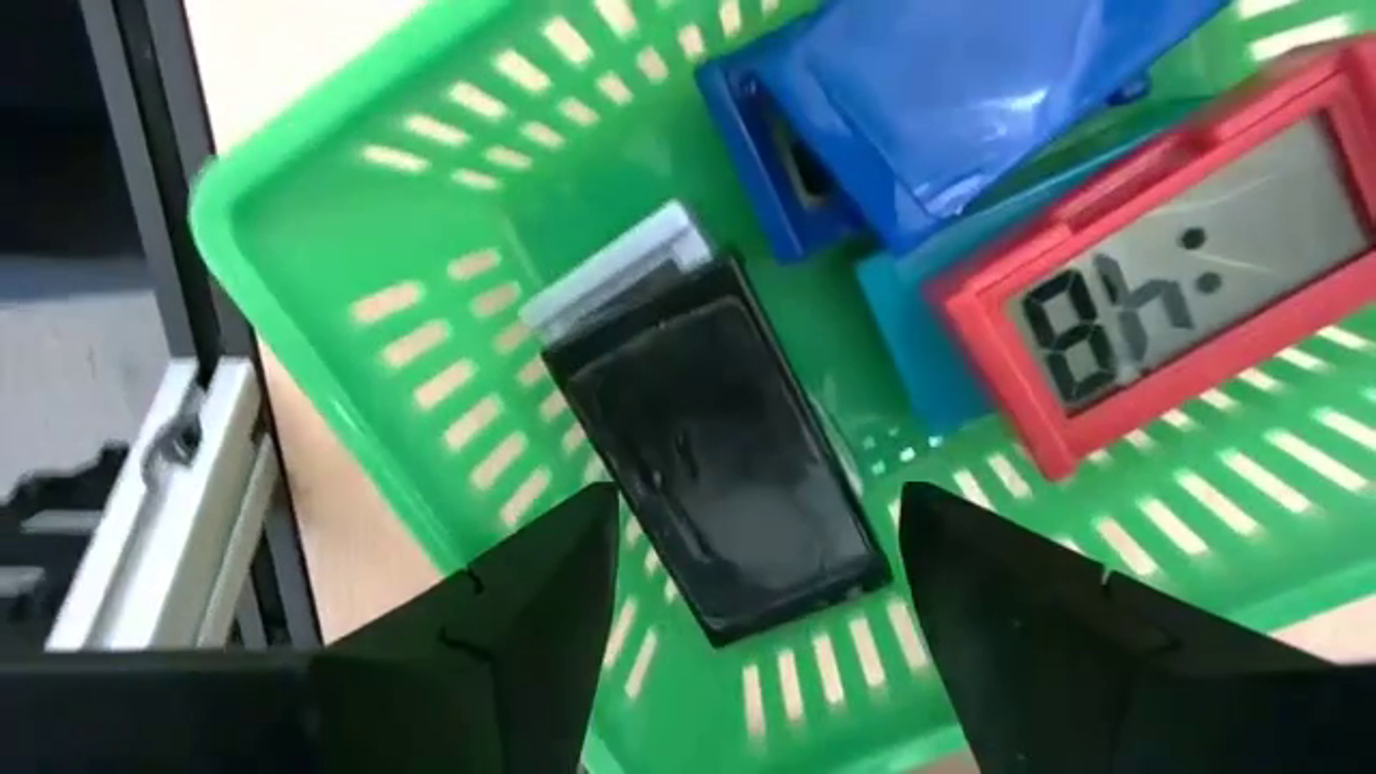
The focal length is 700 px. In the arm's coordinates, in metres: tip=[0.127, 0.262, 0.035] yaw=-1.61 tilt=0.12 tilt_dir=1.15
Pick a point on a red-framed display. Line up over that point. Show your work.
Red-framed display: pixel (1200, 256)
Spot straight below the gripper: (758, 508)
Gap right in the image ≈ 0.061 m
Gap up in the image ≈ 0.039 m
Image right, in the arm's axes = (cos(yaw), sin(yaw)) = (cos(-1.61), sin(-1.61)) = (-0.039, -0.999)
Image up, in the arm's axes = (-sin(yaw), cos(yaw)) = (0.999, -0.039)
Move = gap right × image right + gap up × image up = 0.061 × (-0.039, -0.999) + 0.039 × (0.999, -0.039) = (0.037, -0.062) m
Goal = tip + move = (0.127, 0.262) + (0.037, -0.062) = (0.164, 0.200) m
Distance to move = √(0.037² + (-0.062)²) = 0.072 m
Lined up before moving (within 0.02 m)? 0.072 ≥ 0.02, so no
